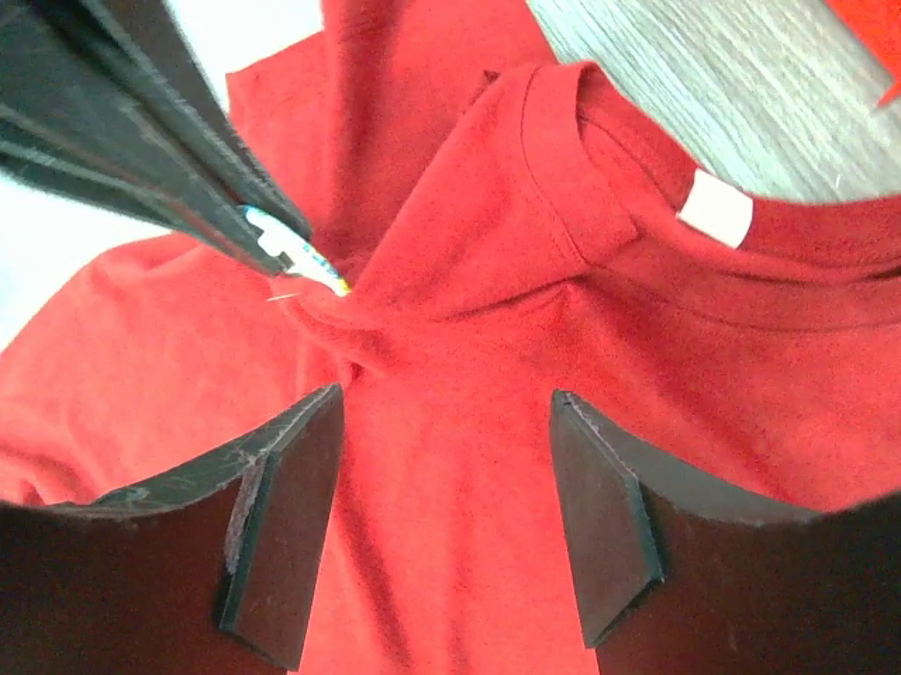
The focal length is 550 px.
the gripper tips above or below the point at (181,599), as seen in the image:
above
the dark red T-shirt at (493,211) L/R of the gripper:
right
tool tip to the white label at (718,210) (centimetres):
14
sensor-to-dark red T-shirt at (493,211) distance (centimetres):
20
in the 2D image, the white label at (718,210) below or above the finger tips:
above
